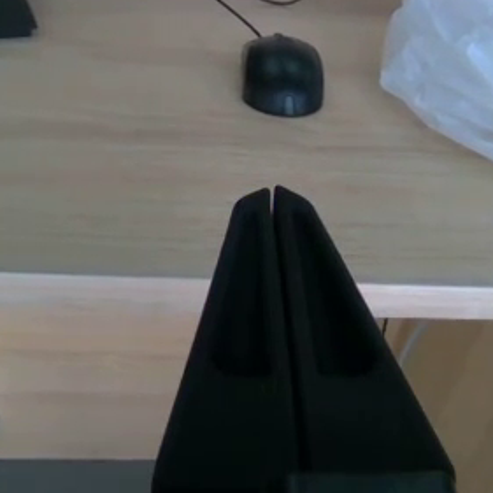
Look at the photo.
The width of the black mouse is 49 mm.
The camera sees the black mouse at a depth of 345 mm.
